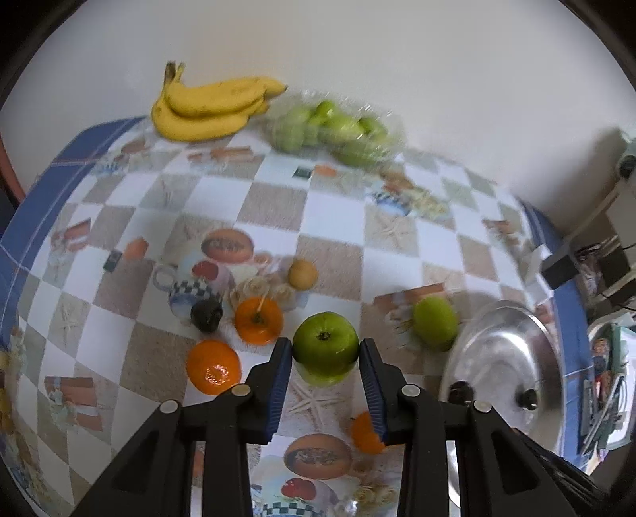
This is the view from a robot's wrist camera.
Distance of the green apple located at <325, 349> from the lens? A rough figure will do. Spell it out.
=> eleven centimetres
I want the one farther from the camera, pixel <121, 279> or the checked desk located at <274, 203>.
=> the checked desk located at <274, 203>
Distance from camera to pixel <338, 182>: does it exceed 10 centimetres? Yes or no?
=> yes
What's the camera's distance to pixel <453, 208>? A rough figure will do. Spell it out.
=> thirty-one centimetres
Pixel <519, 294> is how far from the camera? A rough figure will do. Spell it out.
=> twenty-seven centimetres
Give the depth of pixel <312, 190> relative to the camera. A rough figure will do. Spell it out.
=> twenty-seven centimetres
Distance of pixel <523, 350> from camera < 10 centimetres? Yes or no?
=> no
